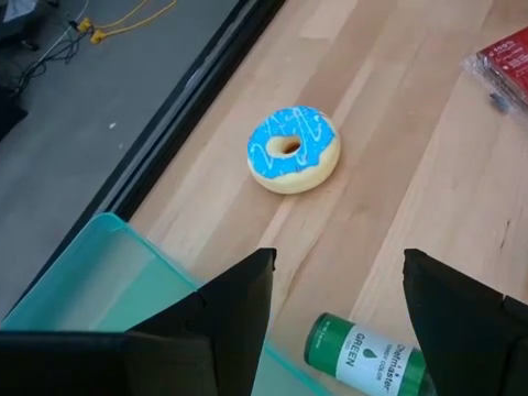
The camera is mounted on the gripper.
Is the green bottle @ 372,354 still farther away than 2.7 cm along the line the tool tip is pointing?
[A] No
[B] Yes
B
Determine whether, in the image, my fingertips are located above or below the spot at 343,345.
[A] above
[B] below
A
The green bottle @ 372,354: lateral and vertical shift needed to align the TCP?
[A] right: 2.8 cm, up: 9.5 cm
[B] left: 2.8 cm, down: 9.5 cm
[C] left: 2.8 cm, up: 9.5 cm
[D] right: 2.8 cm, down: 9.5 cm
D
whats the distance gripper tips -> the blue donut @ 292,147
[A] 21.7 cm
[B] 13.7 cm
A
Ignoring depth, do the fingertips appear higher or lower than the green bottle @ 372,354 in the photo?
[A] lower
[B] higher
B
